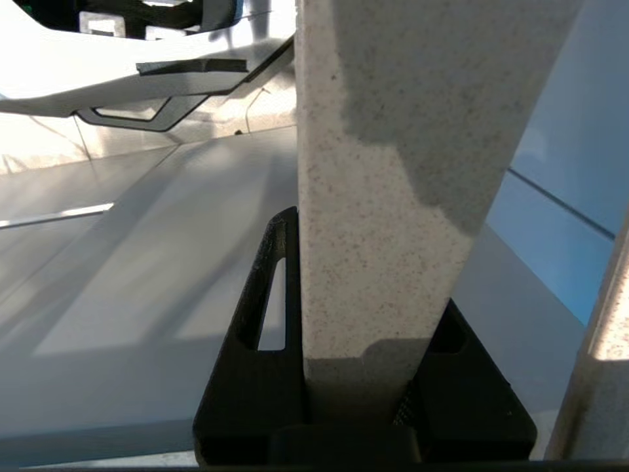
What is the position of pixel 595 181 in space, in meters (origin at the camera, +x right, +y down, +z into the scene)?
(0.117, -0.023, 0.182)

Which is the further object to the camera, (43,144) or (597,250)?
(43,144)

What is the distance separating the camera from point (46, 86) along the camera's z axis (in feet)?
1.905

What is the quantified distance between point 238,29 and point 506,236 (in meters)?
0.467

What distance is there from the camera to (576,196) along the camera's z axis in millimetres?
195

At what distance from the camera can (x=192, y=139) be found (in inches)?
32.01

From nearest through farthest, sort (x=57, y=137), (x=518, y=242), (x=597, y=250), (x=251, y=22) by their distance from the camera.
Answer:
(x=597, y=250), (x=518, y=242), (x=251, y=22), (x=57, y=137)

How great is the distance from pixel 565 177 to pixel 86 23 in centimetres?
65.8

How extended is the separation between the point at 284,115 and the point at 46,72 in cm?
40.3

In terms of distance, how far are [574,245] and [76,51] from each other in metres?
0.639

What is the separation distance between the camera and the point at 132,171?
0.668 meters

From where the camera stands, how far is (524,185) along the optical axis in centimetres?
24.2

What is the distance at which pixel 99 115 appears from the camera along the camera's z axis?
646 mm

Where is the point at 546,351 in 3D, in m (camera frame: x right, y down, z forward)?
(0.103, 0.052, 0.192)

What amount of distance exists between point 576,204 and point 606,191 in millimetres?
21

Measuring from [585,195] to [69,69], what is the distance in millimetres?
642

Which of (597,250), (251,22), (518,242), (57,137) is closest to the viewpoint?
(597,250)

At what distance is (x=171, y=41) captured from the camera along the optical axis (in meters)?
0.573

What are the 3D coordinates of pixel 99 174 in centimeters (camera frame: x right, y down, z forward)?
(-36.0, -10.2, 68.5)

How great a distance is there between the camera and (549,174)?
215mm

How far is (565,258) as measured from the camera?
0.210 m

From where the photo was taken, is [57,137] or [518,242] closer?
[518,242]

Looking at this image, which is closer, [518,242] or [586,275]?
[586,275]
